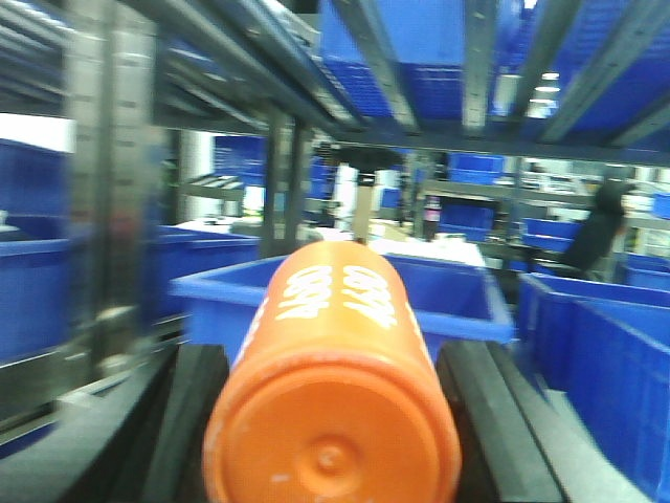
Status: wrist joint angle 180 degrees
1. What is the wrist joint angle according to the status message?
The wrist joint angle is 180 degrees.
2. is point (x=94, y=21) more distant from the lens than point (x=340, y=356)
yes
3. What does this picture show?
A gripper holds a rounded orange object in front of blue bins and metal shelving.
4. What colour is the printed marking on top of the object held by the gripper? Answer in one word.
White
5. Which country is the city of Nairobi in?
Nairobi is in Kenya.
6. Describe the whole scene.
An orange object with a round end sits between two dark gripper fingers in the foreground. Behind it are many blue bins, some of them on grey metal racks. The background is blurry, with bright light coming through the gaps.
